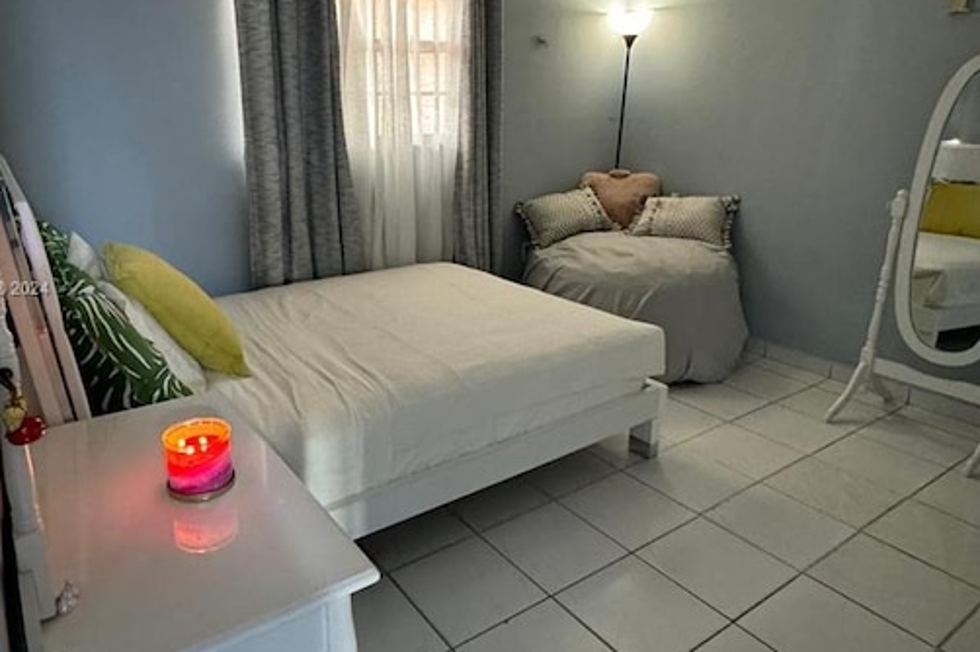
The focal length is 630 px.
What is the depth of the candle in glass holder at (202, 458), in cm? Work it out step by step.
Edges: (199, 417), (199, 500)
Actual size ≈ 13.3 cm
Size in the image = 500 - 417 = 83 px
Depth = focal length · actual size / size in the image = 630 · 13.3 / 83 = 101.0 cm
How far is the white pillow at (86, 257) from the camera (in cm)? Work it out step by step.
Edges: (70, 233), (104, 279)
Actual size ≈ 16.7 cm
Size in the image = √((104 - 70)² + (279 - 233)²) = 57 px
Depth = focal length · actual size / size in the image = 630 · 16.7 / 57 = 184.6 cm
